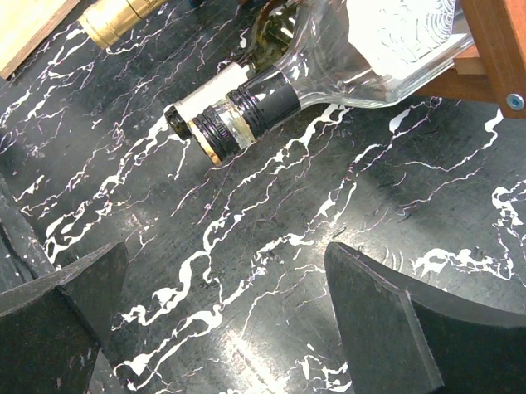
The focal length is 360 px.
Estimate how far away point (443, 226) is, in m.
0.281
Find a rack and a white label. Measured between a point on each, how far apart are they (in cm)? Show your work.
Rack: at (506, 74), depth ≈ 14.2 cm
White label: at (401, 36), depth ≈ 16.0 cm
Difference across the image ≈ 4.1 cm
Depth difference = 16.0 − 14.2 = 1.8 cm
Straight-line distance = √(difference across the image² + depth difference²) = √(4.1² + 1.8²) = 4.5 cm
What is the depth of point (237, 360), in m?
0.293
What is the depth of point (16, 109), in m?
0.471
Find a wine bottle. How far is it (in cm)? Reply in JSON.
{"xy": [274, 25], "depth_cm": 26.5}
